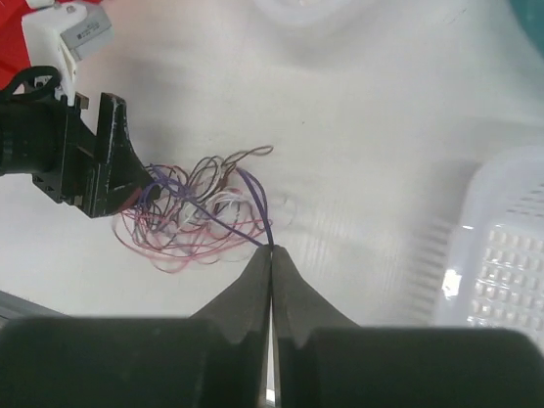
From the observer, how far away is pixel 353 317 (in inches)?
14.34

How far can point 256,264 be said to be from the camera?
0.119 metres

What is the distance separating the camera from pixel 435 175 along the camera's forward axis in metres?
0.368

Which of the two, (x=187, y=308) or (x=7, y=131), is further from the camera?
(x=187, y=308)

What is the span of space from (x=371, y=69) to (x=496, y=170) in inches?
6.20

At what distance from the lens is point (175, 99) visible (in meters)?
0.433

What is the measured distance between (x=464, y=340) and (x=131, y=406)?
2.8 cm

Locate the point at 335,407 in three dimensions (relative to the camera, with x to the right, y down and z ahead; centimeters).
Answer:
(0.5, 1.6, 2.9)

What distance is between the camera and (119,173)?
328mm

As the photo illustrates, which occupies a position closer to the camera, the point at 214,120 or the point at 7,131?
the point at 7,131

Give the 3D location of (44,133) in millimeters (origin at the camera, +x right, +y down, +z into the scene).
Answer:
(-173, -54, 288)

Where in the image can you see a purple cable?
(259, 202)

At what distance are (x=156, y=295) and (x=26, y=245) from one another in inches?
7.09

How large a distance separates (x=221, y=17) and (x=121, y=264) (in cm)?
30.2

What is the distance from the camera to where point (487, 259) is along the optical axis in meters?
0.333

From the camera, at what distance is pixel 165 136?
42.9 cm

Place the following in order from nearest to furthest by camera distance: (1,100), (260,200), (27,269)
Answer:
1. (1,100)
2. (260,200)
3. (27,269)

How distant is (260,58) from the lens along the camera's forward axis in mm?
420
